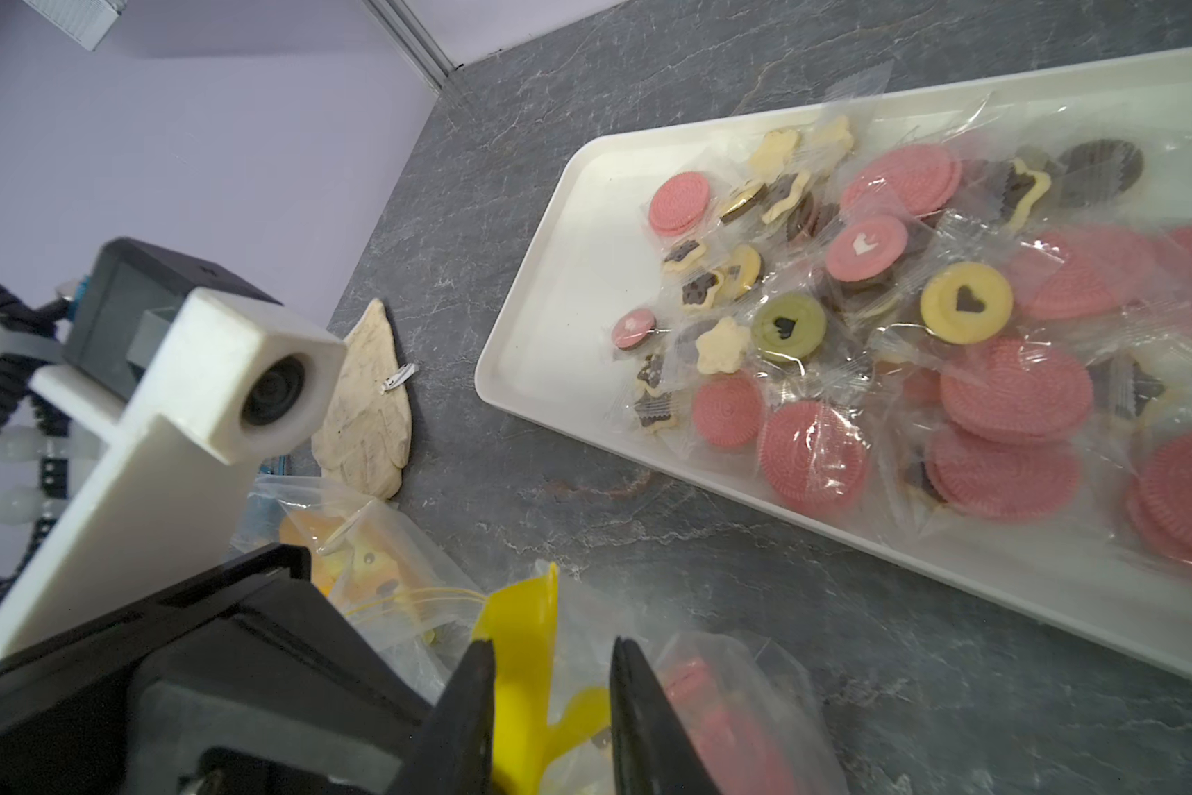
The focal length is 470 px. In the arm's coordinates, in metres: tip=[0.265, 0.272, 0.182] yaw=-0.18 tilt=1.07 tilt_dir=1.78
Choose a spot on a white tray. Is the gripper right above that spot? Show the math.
White tray: pixel (1074, 582)
Where the gripper would land: (549, 670)
Offset right in the image ≈ 0.117 m
Offset up in the image ≈ 0.027 m
Image right, in the arm's axes = (cos(yaw), sin(yaw)) = (cos(-0.18), sin(-0.18)) = (0.984, -0.179)
Image up, in the arm's axes = (-sin(yaw), cos(yaw)) = (0.179, 0.984)
Move = offset right · image right + offset up · image up = 0.117 · (0.984, -0.179) + 0.027 · (0.179, 0.984) = (0.120, 0.006) m
Target = tip + move = (0.265, 0.272) + (0.120, 0.006) = (0.385, 0.278) m
Length of the move = √(0.120² + 0.006²) = 0.120 m
Lined up (within 0.02 m)? 0.120 ≥ 0.02, so no
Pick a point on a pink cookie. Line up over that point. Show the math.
Pink cookie: pixel (866, 247)
Where the gripper would land: (549, 670)
Offset right in the image ≈ 0.090 m
Offset up in the image ≈ 0.155 m
Image right, in the arm's axes = (cos(yaw), sin(yaw)) = (cos(-0.18), sin(-0.18)) = (0.984, -0.179)
Image up, in the arm's axes = (-sin(yaw), cos(yaw)) = (0.179, 0.984)
Move = offset right · image right + offset up · image up = 0.090 · (0.984, -0.179) + 0.155 · (0.179, 0.984) = (0.116, 0.136) m
Target = tip + move = (0.265, 0.272) + (0.116, 0.136) = (0.381, 0.408) m
Length of the move = √(0.116² + 0.136²) = 0.179 m
Lined up before the move (within 0.02 m)? 0.179 ≥ 0.02, so no
